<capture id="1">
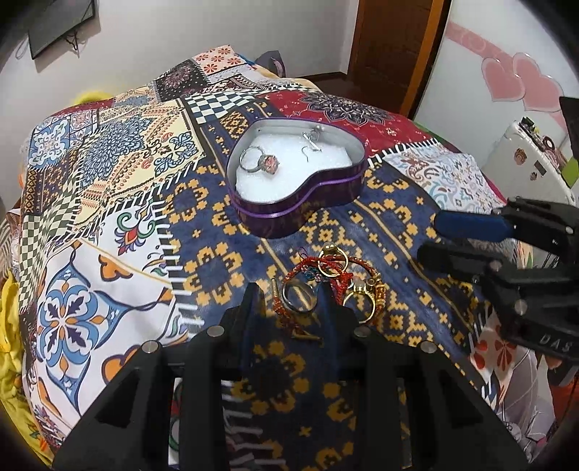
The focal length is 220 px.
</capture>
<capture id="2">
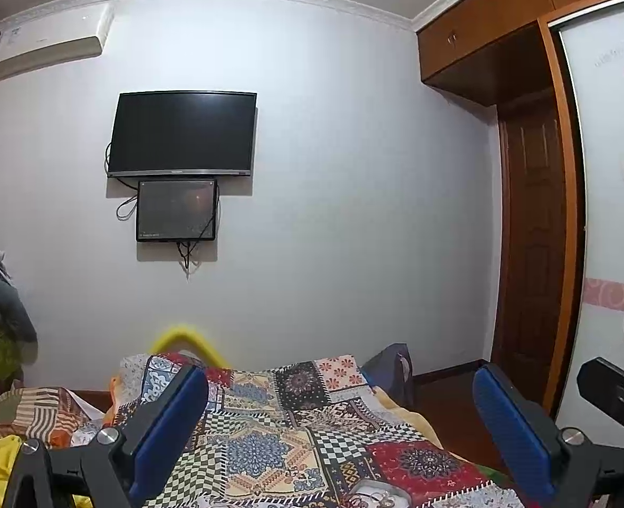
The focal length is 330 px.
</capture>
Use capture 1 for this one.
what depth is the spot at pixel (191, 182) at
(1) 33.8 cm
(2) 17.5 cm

2

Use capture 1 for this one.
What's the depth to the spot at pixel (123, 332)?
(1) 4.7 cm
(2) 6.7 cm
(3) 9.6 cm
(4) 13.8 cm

3

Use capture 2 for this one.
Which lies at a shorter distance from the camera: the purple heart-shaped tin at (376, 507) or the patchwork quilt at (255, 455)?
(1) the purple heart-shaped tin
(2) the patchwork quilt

1

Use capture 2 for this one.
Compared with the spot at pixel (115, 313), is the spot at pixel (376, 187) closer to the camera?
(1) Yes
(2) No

2

